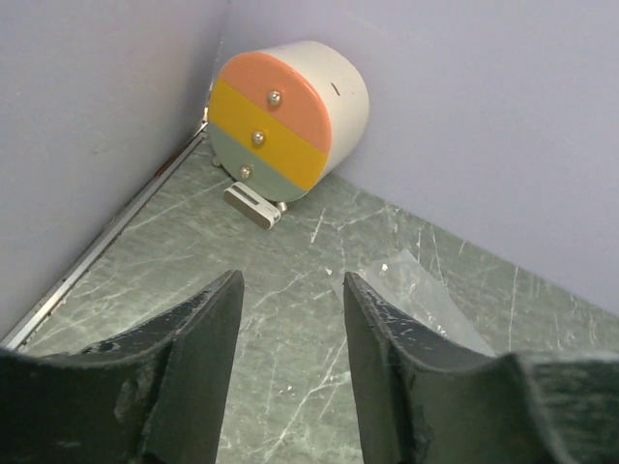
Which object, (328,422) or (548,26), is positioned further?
(548,26)

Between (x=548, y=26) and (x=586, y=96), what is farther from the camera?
(x=586, y=96)

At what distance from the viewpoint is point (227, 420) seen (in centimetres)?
45.6

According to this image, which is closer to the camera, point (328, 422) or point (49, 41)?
point (49, 41)

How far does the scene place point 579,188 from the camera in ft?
2.419

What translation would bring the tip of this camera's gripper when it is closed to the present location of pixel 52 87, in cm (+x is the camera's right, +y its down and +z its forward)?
(-23.2, -15.1, 18.8)

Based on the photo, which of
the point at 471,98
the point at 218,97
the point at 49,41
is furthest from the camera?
the point at 471,98

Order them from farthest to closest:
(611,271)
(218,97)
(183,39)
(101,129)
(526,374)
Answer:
1. (611,271)
2. (218,97)
3. (183,39)
4. (101,129)
5. (526,374)

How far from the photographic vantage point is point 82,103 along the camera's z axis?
38.8 centimetres

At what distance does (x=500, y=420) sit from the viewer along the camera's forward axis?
36 mm

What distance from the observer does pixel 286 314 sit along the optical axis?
580mm

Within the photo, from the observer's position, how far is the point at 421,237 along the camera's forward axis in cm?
83.3

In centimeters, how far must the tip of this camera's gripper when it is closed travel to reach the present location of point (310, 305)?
46.9

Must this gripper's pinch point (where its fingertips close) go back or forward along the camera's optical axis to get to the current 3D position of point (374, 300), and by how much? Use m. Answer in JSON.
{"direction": "back", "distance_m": 0.035}

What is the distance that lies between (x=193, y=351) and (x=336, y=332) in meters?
0.528

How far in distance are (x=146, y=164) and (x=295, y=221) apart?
275 millimetres

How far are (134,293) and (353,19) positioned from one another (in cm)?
55.6

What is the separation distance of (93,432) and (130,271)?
0.523m

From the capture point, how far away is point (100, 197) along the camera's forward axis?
1.689 ft

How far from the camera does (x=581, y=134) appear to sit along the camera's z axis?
667mm

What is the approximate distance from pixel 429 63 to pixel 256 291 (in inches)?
19.17

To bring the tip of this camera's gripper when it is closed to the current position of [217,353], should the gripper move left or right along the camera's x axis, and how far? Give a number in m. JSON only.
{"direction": "left", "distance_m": 0.028}

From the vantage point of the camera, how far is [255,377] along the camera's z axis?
0.502 metres

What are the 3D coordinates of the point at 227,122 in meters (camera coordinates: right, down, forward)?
(-0.135, -0.188, 0.633)

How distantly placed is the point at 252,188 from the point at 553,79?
540 millimetres

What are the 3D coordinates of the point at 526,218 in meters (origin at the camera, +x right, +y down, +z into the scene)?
(0.472, -0.034, 0.814)

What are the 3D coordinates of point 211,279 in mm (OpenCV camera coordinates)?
(-146, 68, 568)
